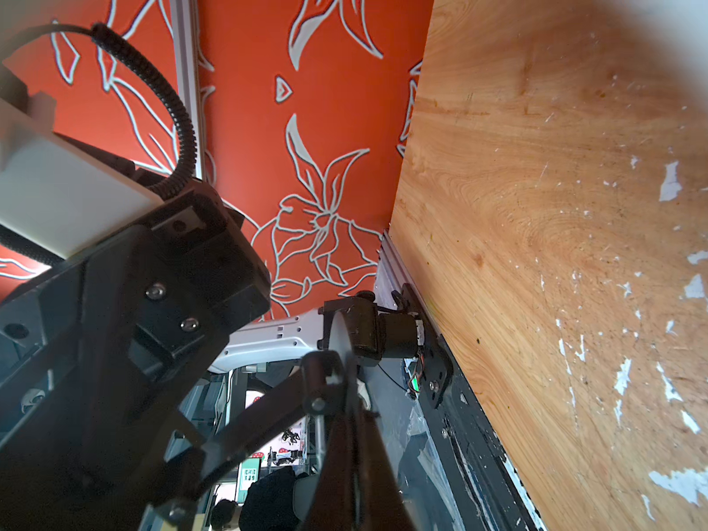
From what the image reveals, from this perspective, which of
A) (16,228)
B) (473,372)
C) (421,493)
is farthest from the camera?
(421,493)

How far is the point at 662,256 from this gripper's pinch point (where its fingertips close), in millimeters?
184

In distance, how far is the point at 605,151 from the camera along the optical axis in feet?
0.63

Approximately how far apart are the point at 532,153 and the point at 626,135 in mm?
79

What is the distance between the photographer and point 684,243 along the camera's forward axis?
0.490ft

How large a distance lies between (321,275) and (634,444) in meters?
0.65

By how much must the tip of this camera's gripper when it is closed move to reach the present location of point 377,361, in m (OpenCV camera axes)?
(0.032, 0.079, 0.333)

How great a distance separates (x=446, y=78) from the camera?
1.401ft

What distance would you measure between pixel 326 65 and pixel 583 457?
25.04 inches

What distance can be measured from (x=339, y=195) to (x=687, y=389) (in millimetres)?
605

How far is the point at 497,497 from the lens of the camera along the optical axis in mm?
279

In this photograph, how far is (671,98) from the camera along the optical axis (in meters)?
0.16

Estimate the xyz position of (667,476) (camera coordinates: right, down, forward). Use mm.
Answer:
(159, 100, 152)

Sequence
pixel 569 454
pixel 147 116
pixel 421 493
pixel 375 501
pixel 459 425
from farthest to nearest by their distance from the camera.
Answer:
1. pixel 147 116
2. pixel 421 493
3. pixel 459 425
4. pixel 569 454
5. pixel 375 501

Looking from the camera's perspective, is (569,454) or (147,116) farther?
(147,116)

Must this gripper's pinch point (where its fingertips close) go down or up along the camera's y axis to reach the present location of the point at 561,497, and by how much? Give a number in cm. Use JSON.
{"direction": "down", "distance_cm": 10.2}

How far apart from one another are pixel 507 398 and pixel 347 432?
9.51 inches

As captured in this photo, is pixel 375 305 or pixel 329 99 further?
pixel 329 99

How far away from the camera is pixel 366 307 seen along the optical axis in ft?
1.45

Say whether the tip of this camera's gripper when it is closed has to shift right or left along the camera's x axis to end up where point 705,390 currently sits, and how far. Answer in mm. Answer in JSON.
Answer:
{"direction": "right", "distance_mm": 163}

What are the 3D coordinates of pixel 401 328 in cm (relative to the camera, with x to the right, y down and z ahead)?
(6.9, 8.5, 44.1)

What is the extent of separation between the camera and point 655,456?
15.7 centimetres

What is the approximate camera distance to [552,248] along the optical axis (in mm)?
230

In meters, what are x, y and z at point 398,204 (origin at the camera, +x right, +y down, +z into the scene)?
(0.093, -0.119, 0.617)

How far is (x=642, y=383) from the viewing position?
164 millimetres

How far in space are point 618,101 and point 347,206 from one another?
21.36 inches

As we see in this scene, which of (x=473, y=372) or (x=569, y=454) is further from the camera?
(x=473, y=372)
